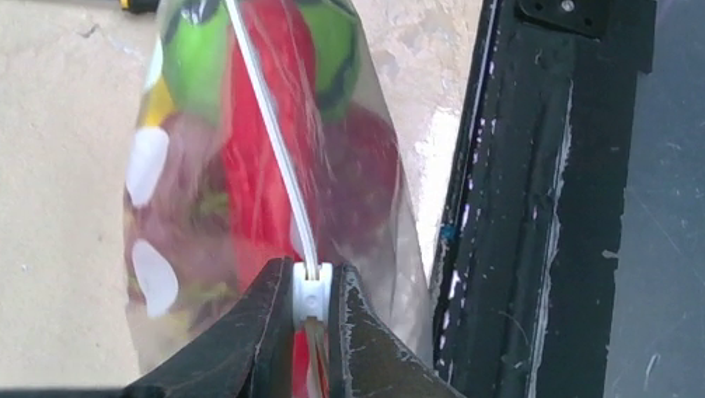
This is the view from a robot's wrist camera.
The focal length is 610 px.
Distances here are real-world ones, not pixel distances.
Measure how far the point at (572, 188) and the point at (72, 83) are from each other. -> Roughly 339 mm
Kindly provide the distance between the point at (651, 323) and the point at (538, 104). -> Roughly 167 mm
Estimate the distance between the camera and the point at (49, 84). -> Roughly 375 mm
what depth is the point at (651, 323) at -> Roughly 409 mm
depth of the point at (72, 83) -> Roughly 378 mm
